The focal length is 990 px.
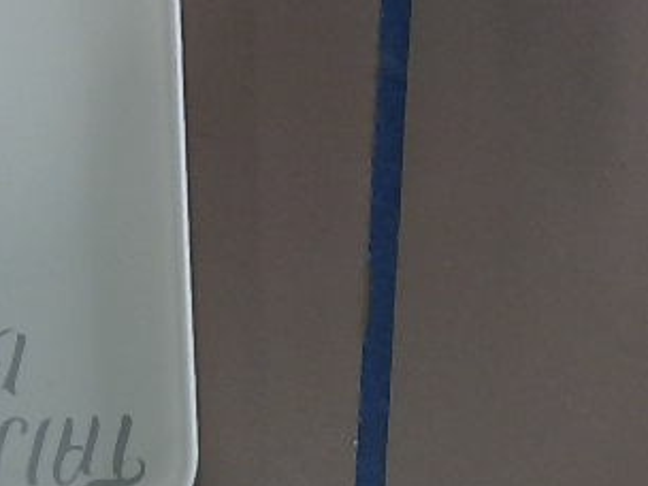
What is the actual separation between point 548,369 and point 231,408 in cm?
11.0

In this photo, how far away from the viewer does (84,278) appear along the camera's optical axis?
336 mm

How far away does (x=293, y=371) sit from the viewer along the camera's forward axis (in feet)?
1.116

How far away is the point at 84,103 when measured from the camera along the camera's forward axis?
13.05 inches

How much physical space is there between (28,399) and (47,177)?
7.7 cm

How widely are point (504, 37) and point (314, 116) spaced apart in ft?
0.228

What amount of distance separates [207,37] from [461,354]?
139 millimetres

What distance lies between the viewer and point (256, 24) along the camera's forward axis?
33.2 cm

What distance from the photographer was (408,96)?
1.099ft

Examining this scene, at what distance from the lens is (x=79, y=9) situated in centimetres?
32.9

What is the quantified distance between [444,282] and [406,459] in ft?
0.206

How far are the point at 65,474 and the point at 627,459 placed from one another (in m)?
0.194

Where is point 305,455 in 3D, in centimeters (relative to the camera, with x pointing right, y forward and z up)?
(-0.6, 34.2, -7.3)

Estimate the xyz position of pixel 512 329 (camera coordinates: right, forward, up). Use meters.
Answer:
(0.065, 0.341, -0.030)

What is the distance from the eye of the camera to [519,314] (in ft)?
1.119

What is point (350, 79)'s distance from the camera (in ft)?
1.095

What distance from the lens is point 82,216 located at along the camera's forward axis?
1.096ft

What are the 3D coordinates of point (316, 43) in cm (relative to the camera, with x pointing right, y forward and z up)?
(-0.3, 33.3, 6.8)
